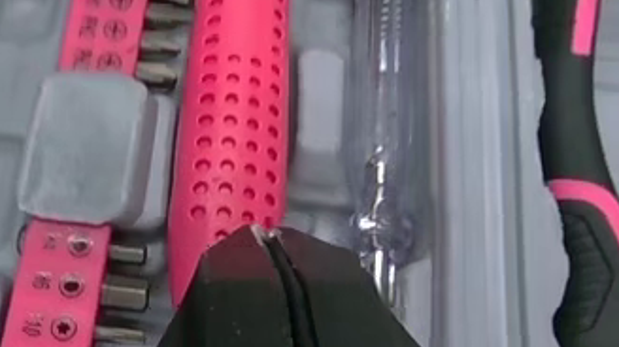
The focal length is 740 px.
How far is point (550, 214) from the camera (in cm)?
14.3
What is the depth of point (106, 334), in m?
0.133
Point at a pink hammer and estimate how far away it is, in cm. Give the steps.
Pixel: (240, 55)
Opposite edges: (184, 89), (287, 99)
Apparent size = √((287 − 184)² + (99 − 89)²) = 103 px
True size ≈ 2.1 cm
Distance = focal length × true size ÷ apparent size = 740 × 2.1 ÷ 103 = 15.1 cm
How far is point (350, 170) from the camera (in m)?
0.153
